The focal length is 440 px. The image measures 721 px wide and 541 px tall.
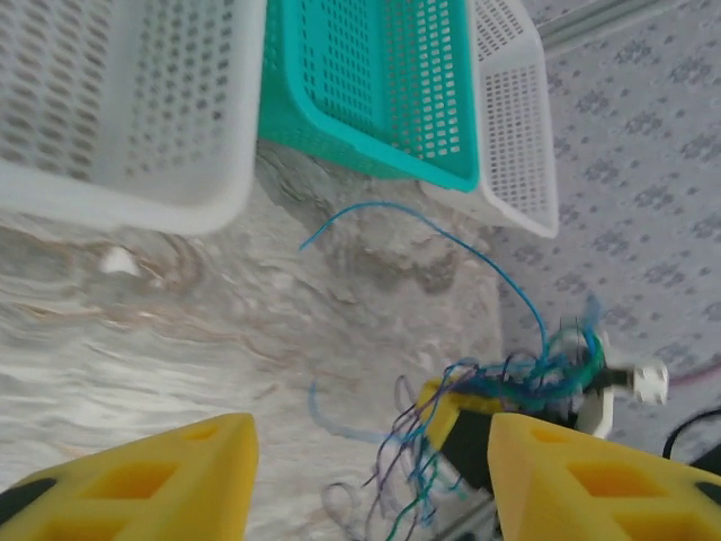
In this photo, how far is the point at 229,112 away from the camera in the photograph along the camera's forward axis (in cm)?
22.9

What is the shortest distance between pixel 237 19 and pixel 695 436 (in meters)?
0.737

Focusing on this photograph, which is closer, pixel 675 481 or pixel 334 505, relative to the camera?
pixel 675 481

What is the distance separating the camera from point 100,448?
0.848 ft

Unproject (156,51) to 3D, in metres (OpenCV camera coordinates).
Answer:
(-0.124, -0.130, 0.259)

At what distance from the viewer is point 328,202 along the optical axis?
434 millimetres

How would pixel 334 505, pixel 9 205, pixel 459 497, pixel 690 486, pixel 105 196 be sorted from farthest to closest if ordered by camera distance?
1. pixel 459 497
2. pixel 334 505
3. pixel 105 196
4. pixel 9 205
5. pixel 690 486

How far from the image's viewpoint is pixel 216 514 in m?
0.073

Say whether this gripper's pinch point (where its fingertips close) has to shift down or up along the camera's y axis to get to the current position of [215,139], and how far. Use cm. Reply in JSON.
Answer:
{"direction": "up", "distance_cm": 10.3}

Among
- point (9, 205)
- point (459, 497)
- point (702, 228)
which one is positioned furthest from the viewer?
point (702, 228)

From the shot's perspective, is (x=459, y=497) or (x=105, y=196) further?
(x=459, y=497)

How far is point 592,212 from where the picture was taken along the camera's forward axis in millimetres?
704

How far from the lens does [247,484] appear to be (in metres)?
0.089

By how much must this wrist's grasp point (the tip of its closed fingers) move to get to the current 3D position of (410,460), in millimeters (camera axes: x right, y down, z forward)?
(48, 174, 394)

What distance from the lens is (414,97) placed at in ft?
1.627

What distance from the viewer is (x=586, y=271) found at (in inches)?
27.75

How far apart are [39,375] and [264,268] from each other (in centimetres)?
16.9

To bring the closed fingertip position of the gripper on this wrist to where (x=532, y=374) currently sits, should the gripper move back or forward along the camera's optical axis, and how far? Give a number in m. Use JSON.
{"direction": "forward", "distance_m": 0.167}

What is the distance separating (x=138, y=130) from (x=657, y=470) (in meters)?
0.289

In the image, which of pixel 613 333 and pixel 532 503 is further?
pixel 613 333

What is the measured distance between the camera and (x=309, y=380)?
39.0 centimetres

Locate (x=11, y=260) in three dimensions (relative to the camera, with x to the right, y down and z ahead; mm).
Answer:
(-191, -6, 236)

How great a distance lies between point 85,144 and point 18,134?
32 millimetres

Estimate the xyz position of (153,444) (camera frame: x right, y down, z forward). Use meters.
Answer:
(-0.036, 0.029, 0.075)

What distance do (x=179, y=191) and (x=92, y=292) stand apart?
0.317 ft

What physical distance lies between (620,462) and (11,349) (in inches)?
11.02

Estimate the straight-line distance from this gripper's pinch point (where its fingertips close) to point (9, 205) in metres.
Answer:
0.153
